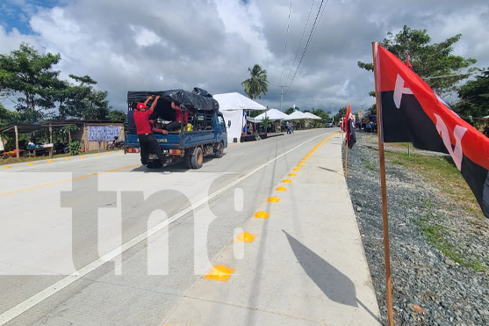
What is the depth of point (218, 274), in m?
3.166
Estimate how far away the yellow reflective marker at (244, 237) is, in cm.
416.2
